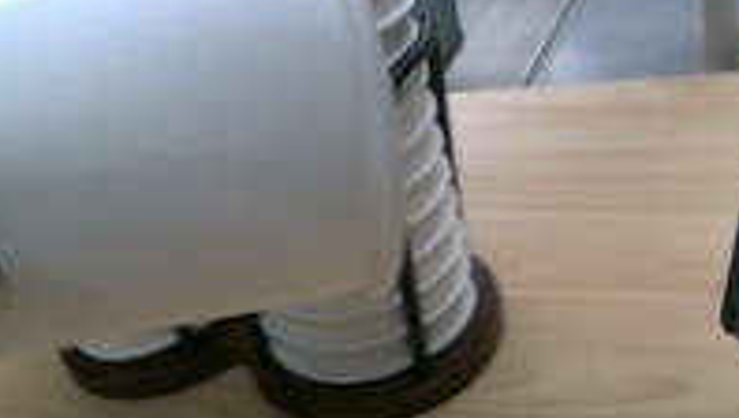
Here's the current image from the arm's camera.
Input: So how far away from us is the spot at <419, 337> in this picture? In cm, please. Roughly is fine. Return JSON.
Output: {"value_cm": 30}
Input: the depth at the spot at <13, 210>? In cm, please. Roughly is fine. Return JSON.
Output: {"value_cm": 12}
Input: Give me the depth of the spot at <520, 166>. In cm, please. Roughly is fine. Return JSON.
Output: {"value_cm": 44}
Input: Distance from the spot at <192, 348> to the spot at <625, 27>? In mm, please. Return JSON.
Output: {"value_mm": 2147}
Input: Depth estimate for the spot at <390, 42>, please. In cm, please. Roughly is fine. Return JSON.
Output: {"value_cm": 26}
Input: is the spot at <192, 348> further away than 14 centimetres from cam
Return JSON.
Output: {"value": true}
